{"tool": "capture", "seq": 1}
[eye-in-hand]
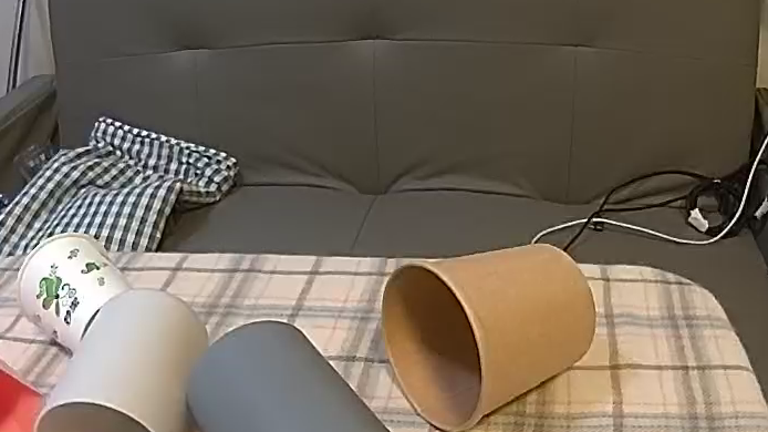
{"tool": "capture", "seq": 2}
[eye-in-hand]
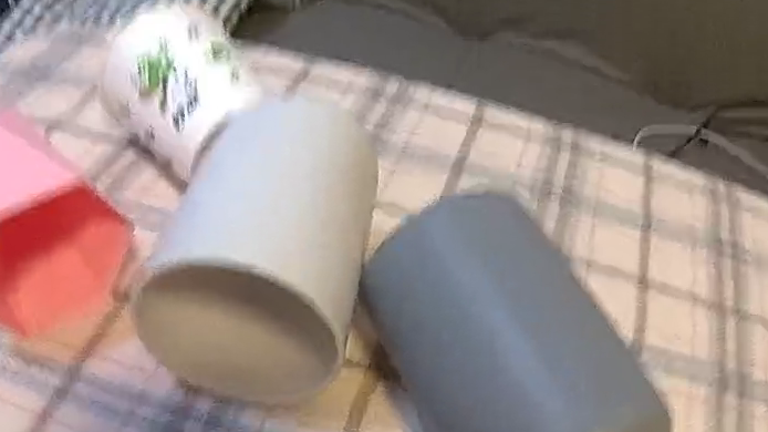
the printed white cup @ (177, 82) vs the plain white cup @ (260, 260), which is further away printed white cup
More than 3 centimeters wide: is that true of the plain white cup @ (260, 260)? yes
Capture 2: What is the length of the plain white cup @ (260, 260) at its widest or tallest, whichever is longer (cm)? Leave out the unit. 11.7
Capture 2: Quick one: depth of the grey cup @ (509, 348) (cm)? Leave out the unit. 19.2
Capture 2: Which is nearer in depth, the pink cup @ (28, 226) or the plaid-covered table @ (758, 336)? pink cup
